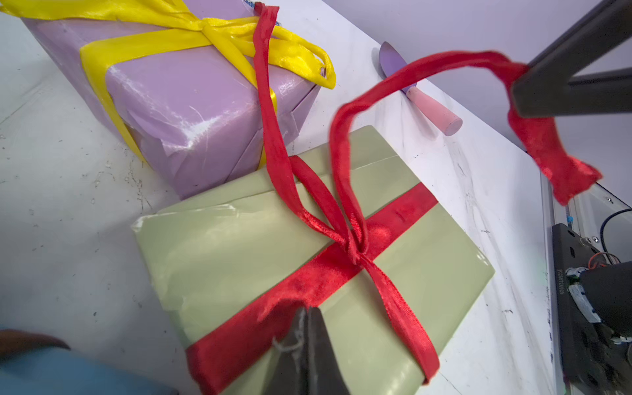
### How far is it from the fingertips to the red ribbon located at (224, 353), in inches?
Roughly 1.4 inches.

